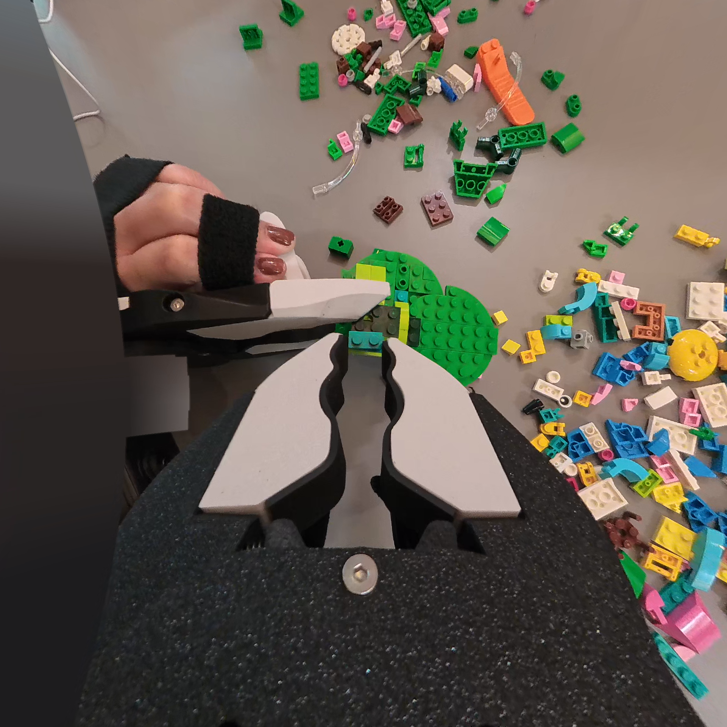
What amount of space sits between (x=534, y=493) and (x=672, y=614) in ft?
0.659

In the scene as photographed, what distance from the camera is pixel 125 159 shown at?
151 mm

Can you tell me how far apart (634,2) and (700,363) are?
0.929 ft

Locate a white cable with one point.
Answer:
(89,114)

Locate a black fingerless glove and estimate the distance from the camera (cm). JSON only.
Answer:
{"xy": [228, 242], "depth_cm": 12.8}

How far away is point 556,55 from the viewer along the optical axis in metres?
0.236

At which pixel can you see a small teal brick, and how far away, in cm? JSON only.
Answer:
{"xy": [365, 339], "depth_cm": 14.5}

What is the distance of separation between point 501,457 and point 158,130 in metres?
0.370

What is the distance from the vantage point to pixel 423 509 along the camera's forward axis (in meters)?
0.067

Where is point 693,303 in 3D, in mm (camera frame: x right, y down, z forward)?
(209, -38, 193)

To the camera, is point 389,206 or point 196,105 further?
point 196,105

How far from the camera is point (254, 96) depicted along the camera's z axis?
0.864 ft

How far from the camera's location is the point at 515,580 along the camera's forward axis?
4.9 centimetres

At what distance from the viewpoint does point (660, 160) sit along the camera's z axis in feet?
0.702

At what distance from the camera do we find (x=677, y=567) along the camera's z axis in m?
0.171

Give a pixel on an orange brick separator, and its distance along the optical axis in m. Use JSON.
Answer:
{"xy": [503, 82], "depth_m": 0.231}

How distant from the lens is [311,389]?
3.71 inches

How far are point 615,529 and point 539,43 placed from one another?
1.162ft

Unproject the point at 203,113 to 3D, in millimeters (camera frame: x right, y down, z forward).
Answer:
(-140, -219, 267)

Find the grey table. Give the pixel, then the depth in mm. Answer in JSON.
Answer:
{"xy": [197, 98], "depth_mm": 270}

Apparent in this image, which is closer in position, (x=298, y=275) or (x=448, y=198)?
(x=298, y=275)

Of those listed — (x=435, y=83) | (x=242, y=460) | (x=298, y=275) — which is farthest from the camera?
(x=435, y=83)
